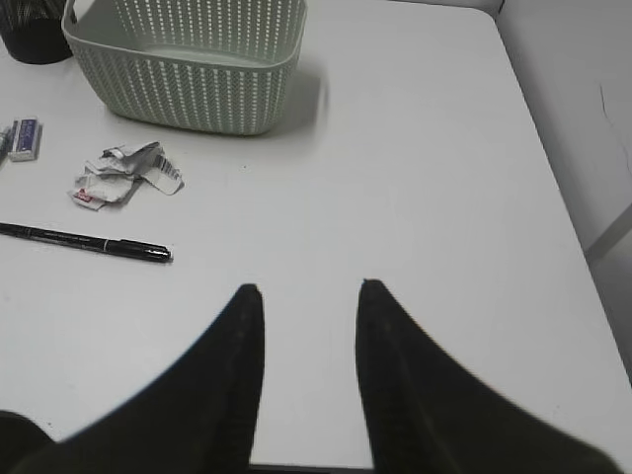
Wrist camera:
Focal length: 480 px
Q: If I wanted my jaws lined up with the black pen at (83, 242), how far would I slide sideways?
(A) 0.17 m left
(B) 0.17 m right
A: A
Q: How much reach is still needed along the approach axis to get level with the black pen at (83, 242)?
(A) 0.24 m
(B) 0.40 m
A: A
